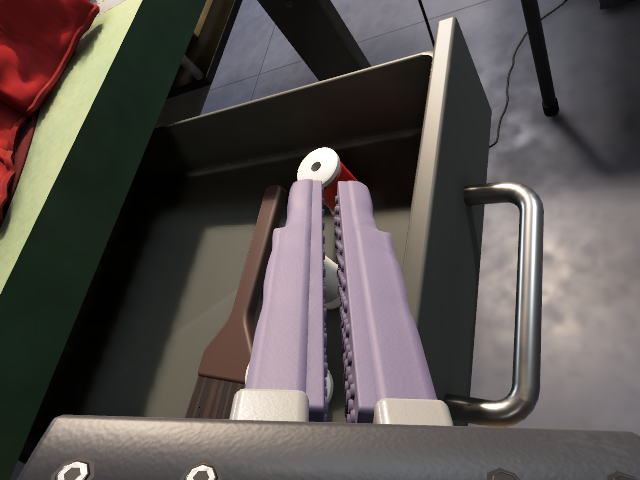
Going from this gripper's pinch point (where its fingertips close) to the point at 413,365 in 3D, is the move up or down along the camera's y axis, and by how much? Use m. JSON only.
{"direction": "down", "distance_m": 0.038}

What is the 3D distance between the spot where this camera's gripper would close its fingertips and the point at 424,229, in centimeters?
4.2

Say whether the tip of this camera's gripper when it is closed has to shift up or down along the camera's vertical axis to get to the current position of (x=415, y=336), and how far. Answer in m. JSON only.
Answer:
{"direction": "down", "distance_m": 0.034}

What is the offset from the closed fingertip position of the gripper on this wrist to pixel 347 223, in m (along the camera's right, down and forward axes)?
(0.005, 0.009, -0.033)

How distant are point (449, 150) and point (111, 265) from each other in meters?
0.338

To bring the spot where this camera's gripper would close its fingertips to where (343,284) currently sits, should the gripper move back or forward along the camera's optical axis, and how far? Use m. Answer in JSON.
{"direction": "back", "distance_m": 0.055}

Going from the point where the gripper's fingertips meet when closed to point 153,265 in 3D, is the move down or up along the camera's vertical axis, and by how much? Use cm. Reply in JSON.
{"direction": "down", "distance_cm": 3.6}

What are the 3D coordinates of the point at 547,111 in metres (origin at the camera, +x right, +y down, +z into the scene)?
(0.479, -0.271, 0.955)

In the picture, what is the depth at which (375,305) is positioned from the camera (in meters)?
0.101

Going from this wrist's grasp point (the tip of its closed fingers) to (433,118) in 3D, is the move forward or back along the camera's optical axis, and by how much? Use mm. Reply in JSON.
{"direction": "forward", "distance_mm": 36}

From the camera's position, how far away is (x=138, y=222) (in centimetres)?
42.8

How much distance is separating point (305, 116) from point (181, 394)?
206 mm

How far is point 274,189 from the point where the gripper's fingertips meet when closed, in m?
0.166

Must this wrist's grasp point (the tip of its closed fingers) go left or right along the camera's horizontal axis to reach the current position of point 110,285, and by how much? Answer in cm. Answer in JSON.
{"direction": "left", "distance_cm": 19.1}

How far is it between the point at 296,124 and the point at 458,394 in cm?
20.6

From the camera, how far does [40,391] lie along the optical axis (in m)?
0.262

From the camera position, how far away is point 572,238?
0.838 m

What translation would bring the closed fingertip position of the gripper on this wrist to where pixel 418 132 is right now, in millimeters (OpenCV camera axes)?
(60, -55, 126)

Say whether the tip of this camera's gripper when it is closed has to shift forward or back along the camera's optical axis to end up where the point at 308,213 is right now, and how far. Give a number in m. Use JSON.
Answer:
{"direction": "back", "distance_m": 0.029}

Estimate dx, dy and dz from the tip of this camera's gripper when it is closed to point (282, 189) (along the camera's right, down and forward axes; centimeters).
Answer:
(-3.0, -2.2, 16.0)
